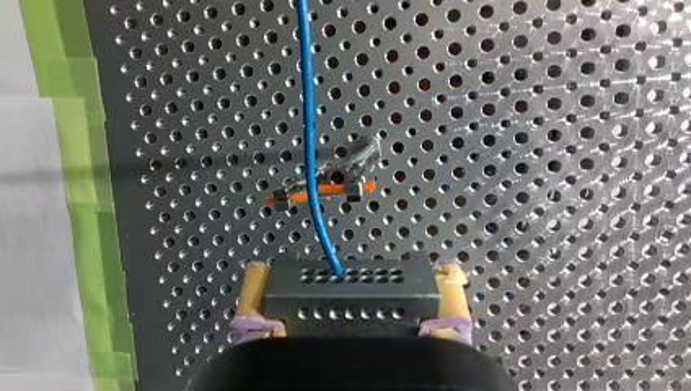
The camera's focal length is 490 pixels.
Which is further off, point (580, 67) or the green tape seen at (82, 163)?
green tape seen at (82, 163)
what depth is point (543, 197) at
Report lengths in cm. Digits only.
31.1
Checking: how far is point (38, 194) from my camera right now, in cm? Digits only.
37.4
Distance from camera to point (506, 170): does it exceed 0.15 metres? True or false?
True.
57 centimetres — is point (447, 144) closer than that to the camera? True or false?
True.
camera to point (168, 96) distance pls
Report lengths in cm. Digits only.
34.0
